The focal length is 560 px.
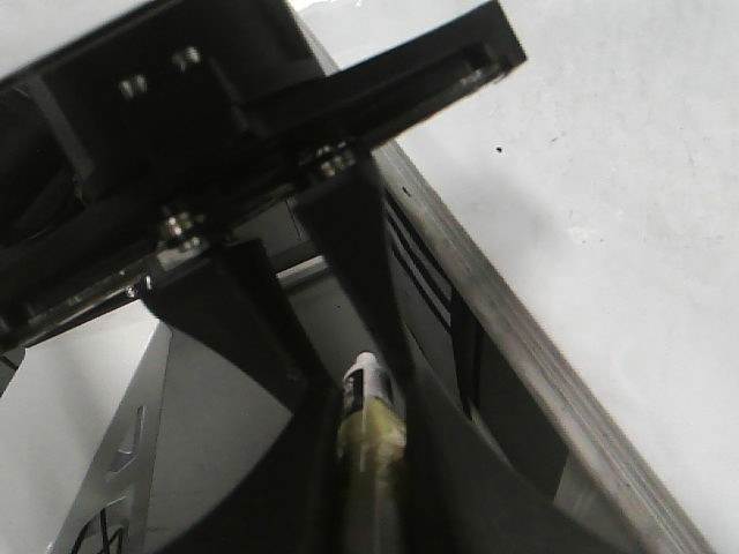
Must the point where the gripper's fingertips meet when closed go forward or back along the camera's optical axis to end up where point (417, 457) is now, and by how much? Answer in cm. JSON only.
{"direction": "back", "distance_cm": 3.0}

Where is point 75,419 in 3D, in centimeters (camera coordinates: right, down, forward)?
(-21.6, 11.2, 41.3)

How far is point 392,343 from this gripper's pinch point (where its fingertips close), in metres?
0.040

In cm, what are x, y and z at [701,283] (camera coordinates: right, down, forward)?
(11.7, 0.7, 20.5)

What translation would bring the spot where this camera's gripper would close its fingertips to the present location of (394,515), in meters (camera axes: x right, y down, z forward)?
(0.002, 0.005, -0.033)

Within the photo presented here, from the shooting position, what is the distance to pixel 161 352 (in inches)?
17.16

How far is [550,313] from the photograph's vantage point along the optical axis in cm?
24.1

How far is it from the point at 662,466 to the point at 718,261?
7.5 centimetres

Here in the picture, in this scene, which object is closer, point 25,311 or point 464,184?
point 25,311

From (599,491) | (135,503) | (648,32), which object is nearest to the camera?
(599,491)

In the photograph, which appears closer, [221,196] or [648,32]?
[221,196]

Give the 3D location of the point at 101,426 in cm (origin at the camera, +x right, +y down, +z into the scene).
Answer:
(-19.8, 11.7, 41.3)

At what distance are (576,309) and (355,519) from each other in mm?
175

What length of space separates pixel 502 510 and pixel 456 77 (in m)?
0.110

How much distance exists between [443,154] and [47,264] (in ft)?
0.697

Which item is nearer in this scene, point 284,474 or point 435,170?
point 284,474

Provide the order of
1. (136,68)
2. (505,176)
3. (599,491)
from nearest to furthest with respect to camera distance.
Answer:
(136,68)
(599,491)
(505,176)

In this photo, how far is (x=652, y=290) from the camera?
216 mm

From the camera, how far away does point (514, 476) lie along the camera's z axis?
7.6cm

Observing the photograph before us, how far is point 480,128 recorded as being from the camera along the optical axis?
29.1 centimetres

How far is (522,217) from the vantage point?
0.263m

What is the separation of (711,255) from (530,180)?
8.5cm

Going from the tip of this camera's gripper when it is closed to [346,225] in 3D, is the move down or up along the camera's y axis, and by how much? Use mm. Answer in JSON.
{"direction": "up", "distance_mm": 42}

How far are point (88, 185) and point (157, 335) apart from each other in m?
0.315

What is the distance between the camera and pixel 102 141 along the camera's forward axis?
0.431 ft

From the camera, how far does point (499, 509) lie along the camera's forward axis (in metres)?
0.068

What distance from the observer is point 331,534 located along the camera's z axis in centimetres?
8.5
